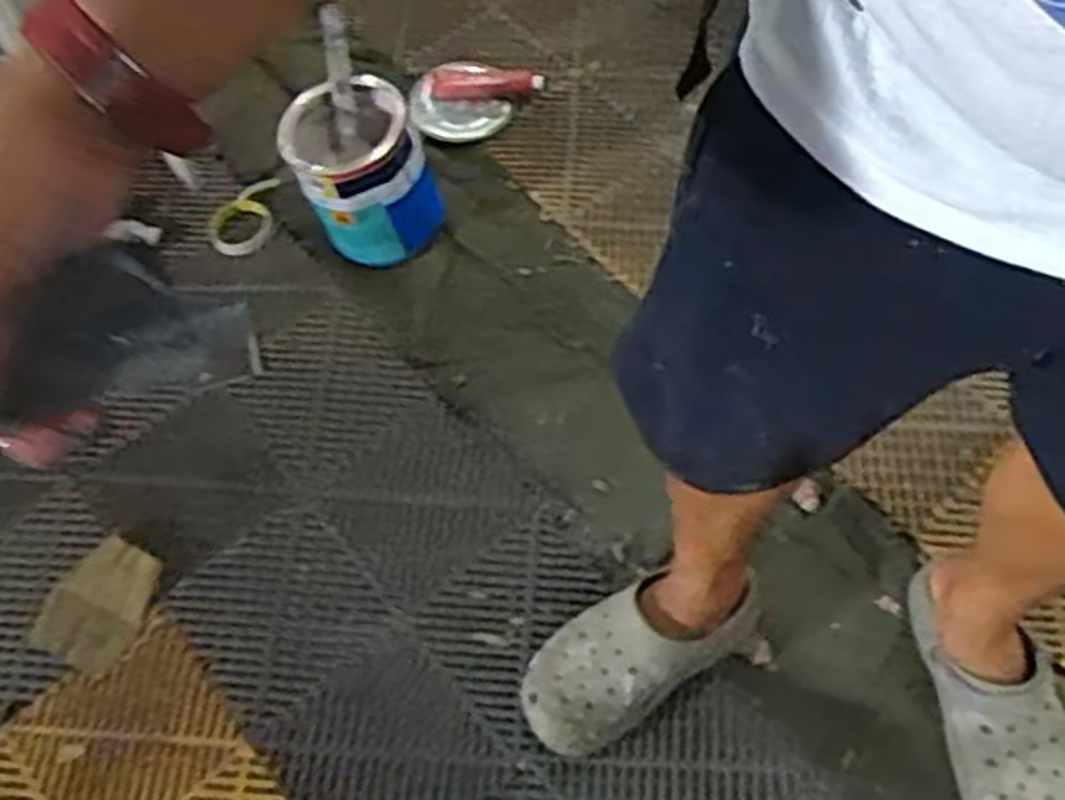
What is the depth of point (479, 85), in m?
1.66
